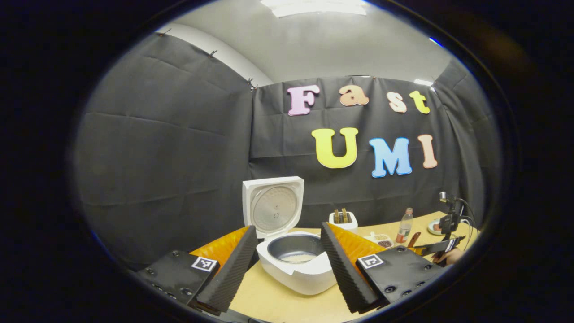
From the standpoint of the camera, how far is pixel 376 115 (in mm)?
922

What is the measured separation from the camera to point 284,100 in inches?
47.45

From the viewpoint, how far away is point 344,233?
0.11 meters

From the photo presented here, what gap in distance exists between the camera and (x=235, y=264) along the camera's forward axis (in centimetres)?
7.1

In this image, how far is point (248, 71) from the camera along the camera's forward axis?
2336 mm

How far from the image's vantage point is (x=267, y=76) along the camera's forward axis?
114.51 inches

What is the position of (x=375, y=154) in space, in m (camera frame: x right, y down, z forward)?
(0.632, -0.071, 0.885)

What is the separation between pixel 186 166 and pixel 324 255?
766 millimetres

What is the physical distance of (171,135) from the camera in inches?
21.43

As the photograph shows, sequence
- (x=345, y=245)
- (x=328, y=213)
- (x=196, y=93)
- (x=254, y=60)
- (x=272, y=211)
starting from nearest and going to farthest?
(x=345, y=245) → (x=272, y=211) → (x=196, y=93) → (x=328, y=213) → (x=254, y=60)

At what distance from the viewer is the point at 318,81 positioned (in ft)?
3.77

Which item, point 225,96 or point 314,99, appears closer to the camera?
point 225,96

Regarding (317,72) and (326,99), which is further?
(317,72)

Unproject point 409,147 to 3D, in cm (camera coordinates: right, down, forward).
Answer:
(94.6, -13.6, 80.1)

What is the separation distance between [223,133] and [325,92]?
944mm

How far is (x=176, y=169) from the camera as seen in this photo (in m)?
0.57

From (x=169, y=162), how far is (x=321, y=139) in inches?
38.29

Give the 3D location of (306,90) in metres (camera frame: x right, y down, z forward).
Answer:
(0.185, -0.757, 1.162)

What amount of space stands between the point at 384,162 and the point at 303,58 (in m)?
2.77

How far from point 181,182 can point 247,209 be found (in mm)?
447

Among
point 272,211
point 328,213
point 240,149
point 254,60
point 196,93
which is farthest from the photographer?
point 254,60

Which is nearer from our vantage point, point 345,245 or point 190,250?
point 345,245

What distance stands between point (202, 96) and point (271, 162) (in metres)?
0.76
